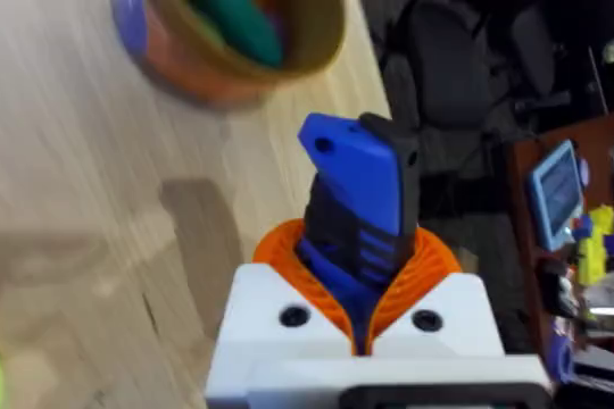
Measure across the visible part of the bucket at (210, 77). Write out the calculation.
Real size ≈ 14.2 cm
Opposite edges: (132, 55), (335, 55)
Size in the image = 335 - 132 = 203 px
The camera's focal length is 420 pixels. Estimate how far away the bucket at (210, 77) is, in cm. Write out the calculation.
Distance = focal length * real size / size in the image = 420 * 14.2 / 203 = 29.4 cm
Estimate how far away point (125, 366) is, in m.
0.27
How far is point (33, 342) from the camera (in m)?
0.23
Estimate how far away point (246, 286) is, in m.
0.16
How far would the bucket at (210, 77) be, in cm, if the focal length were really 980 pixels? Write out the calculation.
Distance = focal length * real size / size in the image = 980 * 14.2 / 203 = 68.6 cm
